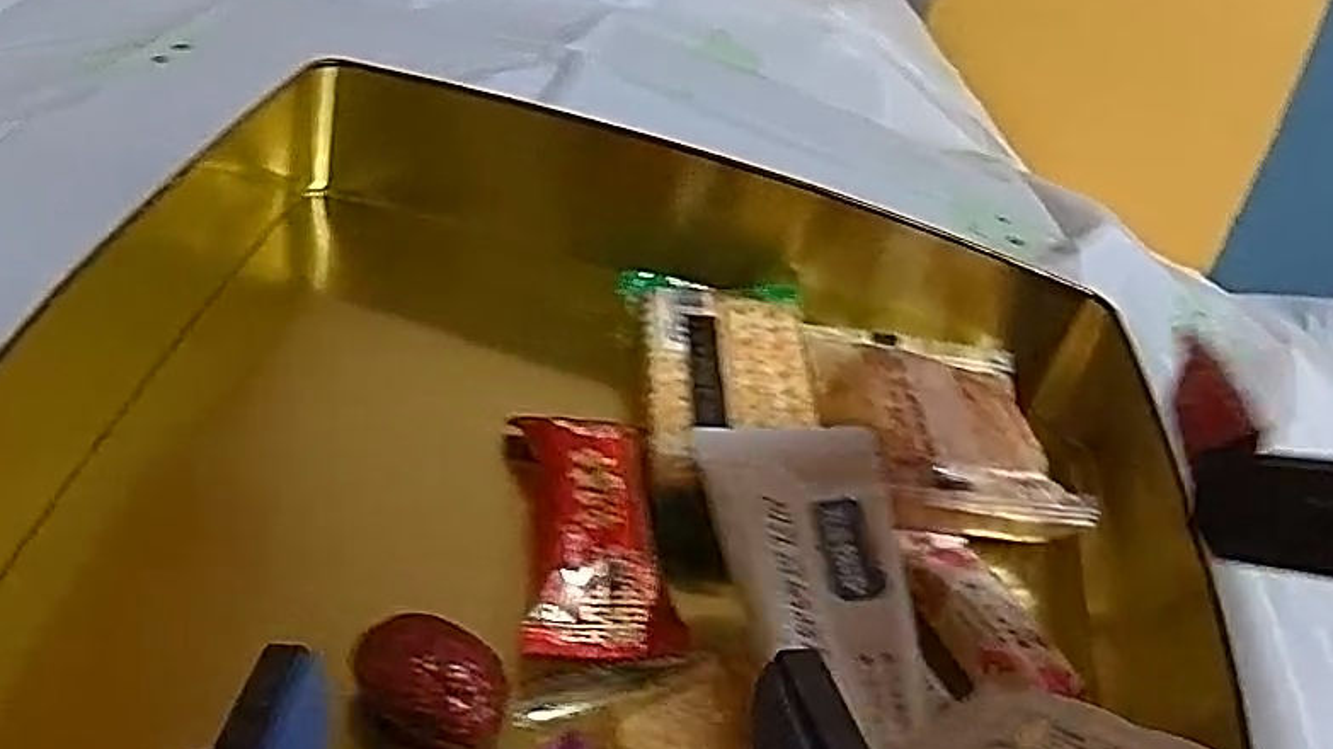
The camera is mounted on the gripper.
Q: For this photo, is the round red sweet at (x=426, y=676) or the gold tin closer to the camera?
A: round red sweet
